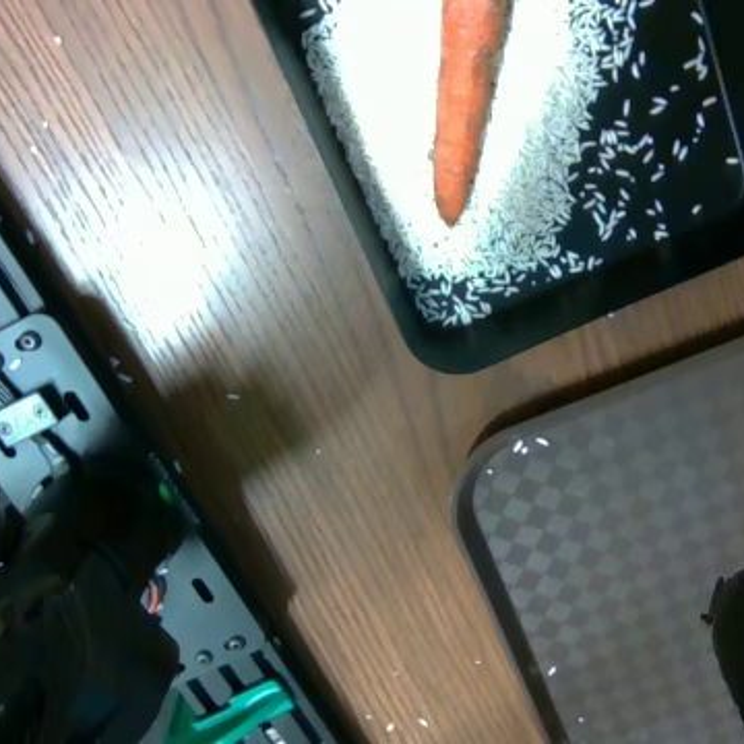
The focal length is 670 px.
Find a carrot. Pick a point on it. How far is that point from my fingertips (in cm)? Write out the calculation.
Where the fingertips would meet: at (389, 610), depth ~ 9.5 cm
Carrot: at (470, 63), depth ~ 27.0 cm
Ahead = object depth - fingertip depth = 27.0 - 9.5 = 17.5 cm
Right of the fingertips ~ 3.1 cm
Down from the fingertips ~ -15.9 cm
Straight-line distance = sqrt(ahead**2 + right**2 + down**2) = sqrt(17.5**2 + 3.1**2 + (-15.9)**2) = 23.8 cm
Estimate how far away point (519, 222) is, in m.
0.312
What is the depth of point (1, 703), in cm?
8.3
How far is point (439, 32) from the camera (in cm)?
28.4
